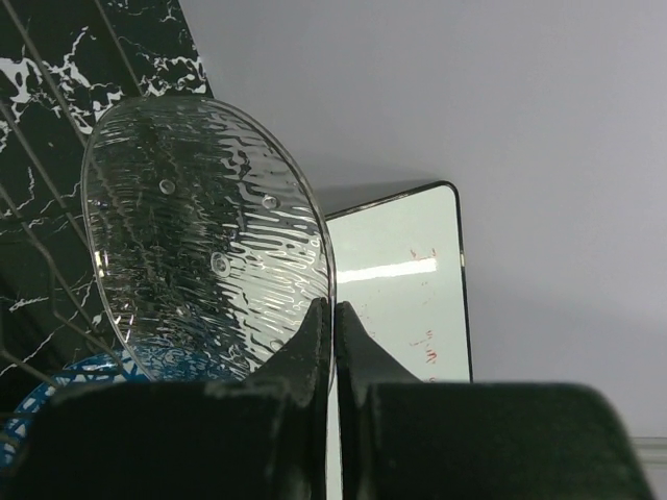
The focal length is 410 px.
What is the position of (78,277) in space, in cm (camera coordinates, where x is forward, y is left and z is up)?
(28.9, 18.5, -1.7)

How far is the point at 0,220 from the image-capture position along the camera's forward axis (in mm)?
245

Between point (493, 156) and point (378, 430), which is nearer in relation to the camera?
point (378, 430)

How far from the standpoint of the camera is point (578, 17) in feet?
1.24

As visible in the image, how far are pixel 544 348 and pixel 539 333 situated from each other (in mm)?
26

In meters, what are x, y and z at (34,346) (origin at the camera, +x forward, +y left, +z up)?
(0.254, 0.190, -0.058)

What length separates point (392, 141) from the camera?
0.47 metres

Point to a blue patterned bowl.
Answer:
(95,366)

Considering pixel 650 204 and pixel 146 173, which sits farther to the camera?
pixel 650 204

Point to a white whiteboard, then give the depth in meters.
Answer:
(396, 281), 0.470 meters

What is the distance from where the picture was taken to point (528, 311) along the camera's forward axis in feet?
1.75

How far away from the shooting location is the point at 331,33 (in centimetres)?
43.3

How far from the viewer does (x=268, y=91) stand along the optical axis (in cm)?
47.7

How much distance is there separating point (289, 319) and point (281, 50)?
387 millimetres

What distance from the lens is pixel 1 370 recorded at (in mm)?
235

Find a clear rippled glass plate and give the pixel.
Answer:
(208, 229)

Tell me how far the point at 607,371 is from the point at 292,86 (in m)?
0.55

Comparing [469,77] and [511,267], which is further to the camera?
[511,267]

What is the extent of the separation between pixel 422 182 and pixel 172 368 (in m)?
0.38

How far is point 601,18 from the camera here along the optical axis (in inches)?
14.76
